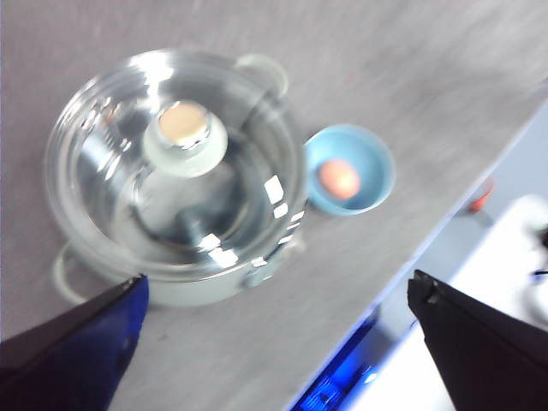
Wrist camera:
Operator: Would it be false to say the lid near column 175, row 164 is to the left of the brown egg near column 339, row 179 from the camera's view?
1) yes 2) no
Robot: 2
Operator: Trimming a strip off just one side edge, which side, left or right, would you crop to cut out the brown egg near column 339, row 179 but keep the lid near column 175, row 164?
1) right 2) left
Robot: 1
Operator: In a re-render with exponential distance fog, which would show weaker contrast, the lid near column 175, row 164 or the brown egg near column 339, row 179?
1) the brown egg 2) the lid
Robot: 1
